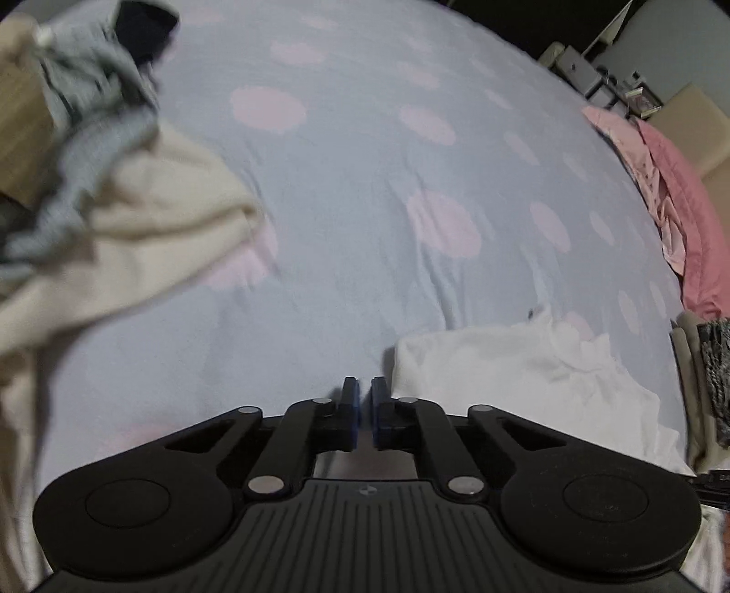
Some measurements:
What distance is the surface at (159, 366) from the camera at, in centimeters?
14.5 centimeters
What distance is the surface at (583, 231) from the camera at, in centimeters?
38.3 centimeters
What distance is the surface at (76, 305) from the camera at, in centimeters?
11.6 centimeters
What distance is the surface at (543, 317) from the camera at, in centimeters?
26.8 centimeters
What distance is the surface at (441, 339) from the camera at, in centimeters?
21.0 centimeters
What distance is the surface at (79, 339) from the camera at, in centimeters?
12.9 centimeters
